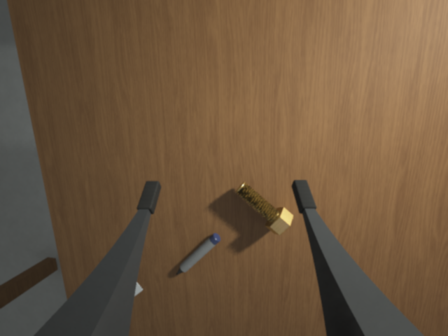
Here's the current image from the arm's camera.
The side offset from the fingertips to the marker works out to 38 millimetres left.
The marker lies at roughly 288 millimetres from the camera.
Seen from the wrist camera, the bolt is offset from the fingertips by 60 millimetres right.
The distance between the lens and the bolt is 248 millimetres.
